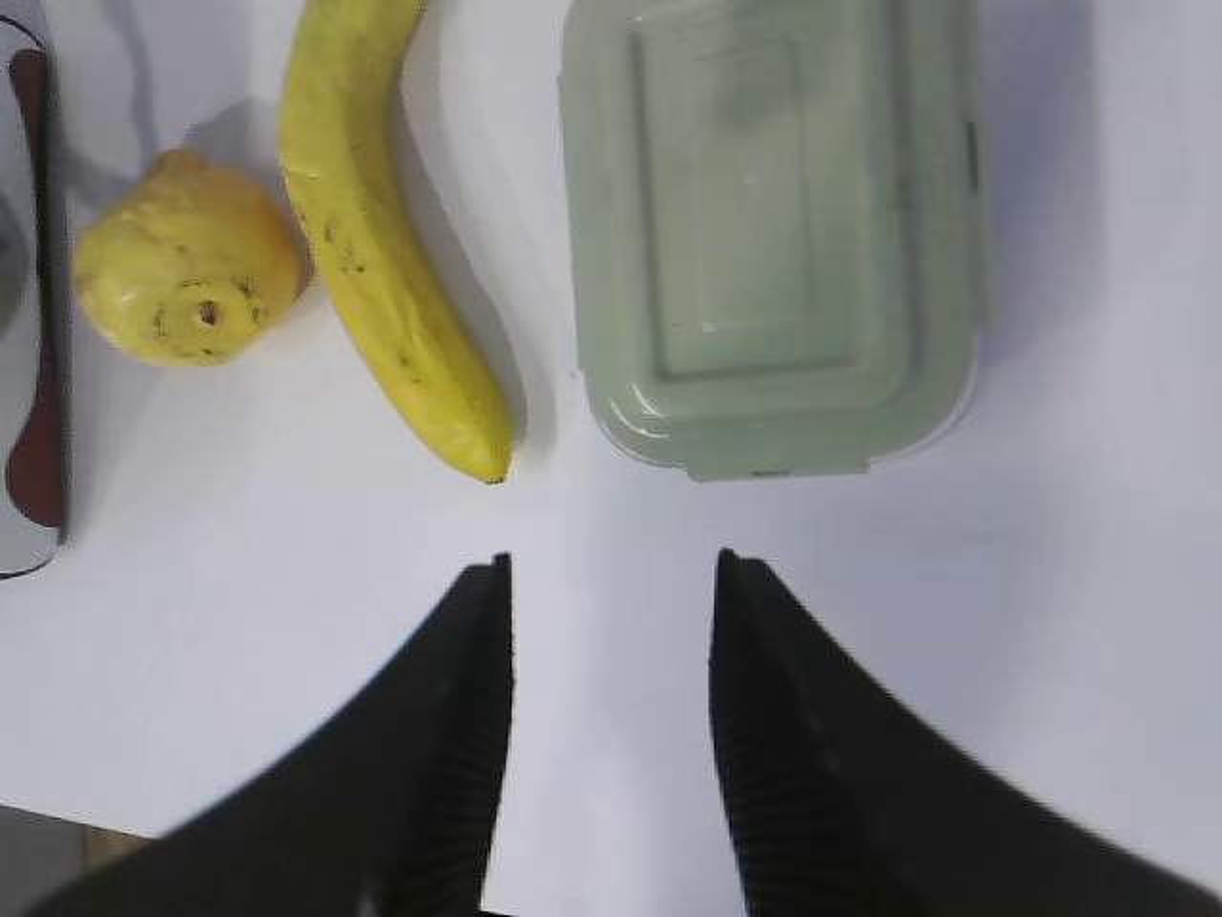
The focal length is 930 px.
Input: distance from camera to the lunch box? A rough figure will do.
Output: 24cm
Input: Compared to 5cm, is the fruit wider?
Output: yes
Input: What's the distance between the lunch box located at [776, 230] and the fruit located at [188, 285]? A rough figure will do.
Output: 20cm
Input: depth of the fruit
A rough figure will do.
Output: 32cm
